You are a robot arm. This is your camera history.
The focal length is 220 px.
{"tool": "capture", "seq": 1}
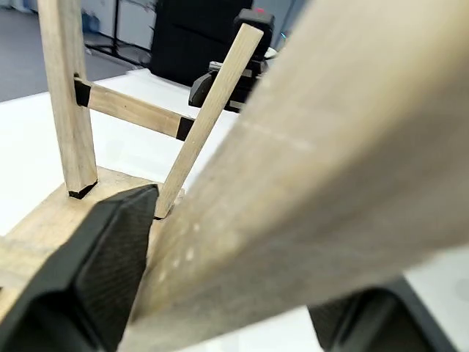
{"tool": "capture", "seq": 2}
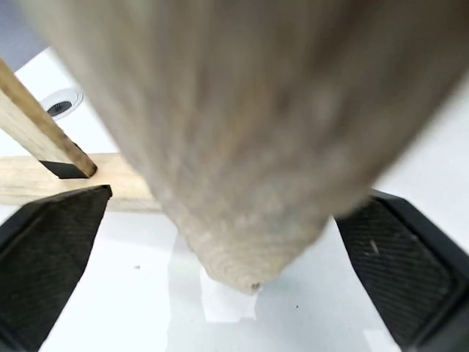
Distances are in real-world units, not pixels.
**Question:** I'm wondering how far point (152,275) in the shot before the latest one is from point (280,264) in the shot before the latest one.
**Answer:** About 51 mm.

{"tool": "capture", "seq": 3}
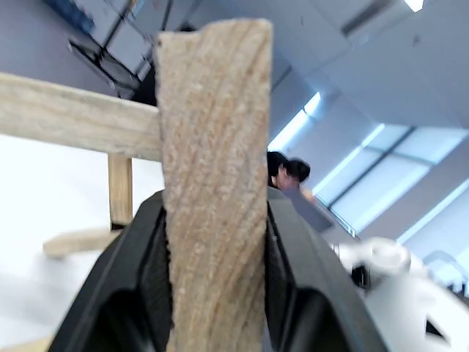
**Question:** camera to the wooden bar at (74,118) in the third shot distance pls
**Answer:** It's roughly 80 mm from the lens.

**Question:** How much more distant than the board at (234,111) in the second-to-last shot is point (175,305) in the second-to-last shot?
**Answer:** It's 80 mm deeper.

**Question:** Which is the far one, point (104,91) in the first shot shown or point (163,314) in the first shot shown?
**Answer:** Farther: point (104,91) in the first shot shown

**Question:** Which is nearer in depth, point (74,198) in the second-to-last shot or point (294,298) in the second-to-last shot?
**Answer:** Point (74,198) in the second-to-last shot.

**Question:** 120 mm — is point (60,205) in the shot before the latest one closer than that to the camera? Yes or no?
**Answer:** Yes.

